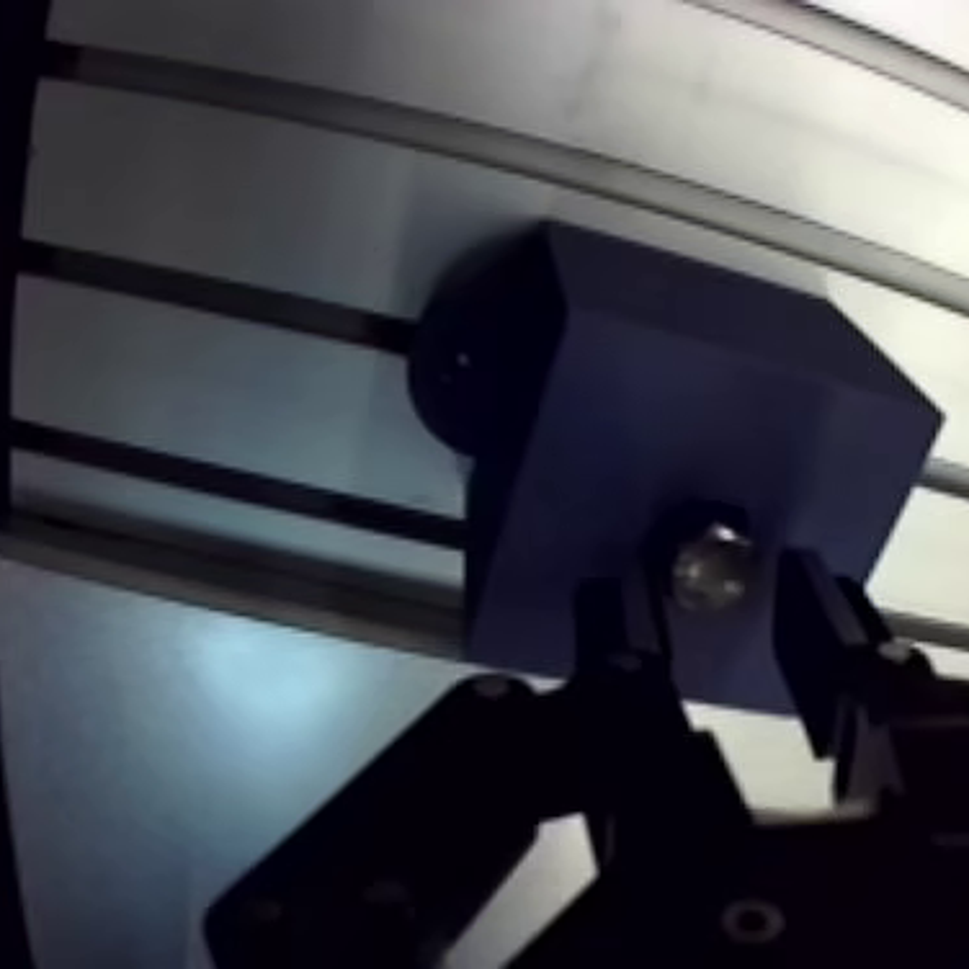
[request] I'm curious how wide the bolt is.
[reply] 1.5 cm
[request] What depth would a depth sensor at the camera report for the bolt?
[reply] 17.3 cm
